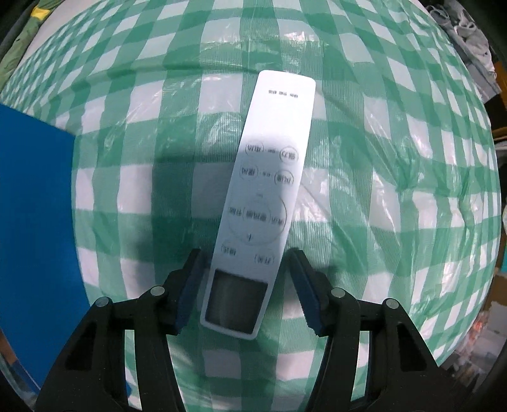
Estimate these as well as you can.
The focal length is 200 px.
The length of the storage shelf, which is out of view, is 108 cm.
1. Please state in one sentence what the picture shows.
The picture shows a black two-fingered gripper positioned around a white remote control on a green and white checked covering.
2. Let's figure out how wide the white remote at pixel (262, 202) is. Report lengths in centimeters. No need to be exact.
Around 4 centimeters
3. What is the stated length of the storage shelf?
108 cm
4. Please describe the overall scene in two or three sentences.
A slender white remote control with a dark panel at its lower end lies on a shiny green and white checked covering. Two black gripper fingers extend from the bottom of the view on either side of the remote's lower end. A flat blue object is visible at the left, and assorted items appear along the right edge.
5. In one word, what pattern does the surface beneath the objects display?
Checked
